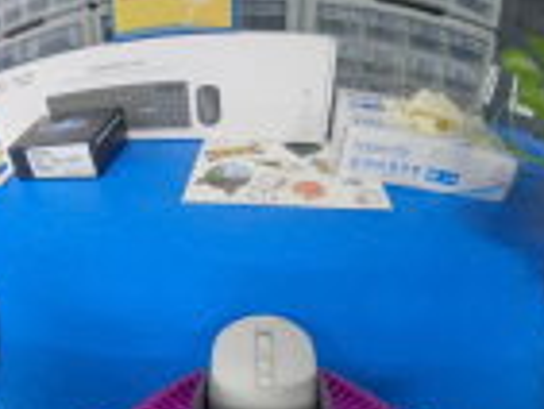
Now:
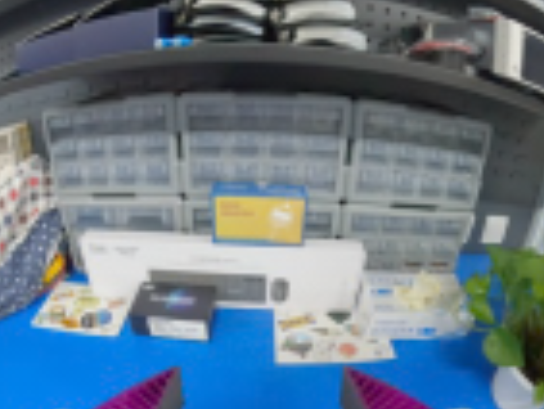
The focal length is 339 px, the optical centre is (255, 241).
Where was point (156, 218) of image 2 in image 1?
[63, 39]
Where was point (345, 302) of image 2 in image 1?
[312, 130]
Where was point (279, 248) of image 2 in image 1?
[201, 36]
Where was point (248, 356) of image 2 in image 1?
[145, 193]
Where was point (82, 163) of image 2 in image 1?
[0, 7]
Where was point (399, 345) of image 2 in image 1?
[397, 193]
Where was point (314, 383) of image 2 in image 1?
[238, 233]
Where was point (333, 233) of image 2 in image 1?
[290, 29]
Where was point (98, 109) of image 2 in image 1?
out of view
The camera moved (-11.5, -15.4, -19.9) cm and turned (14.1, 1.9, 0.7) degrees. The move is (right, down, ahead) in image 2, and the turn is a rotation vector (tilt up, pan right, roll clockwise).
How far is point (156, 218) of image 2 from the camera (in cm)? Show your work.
In image 1: (63, 39)
Lens distortion: too large to triangulate
Estimated depth ≈ 62.4 cm
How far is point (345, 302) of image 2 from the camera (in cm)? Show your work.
In image 1: (312, 130)
Lens distortion: too large to triangulate
Estimated depth ≈ 61.7 cm
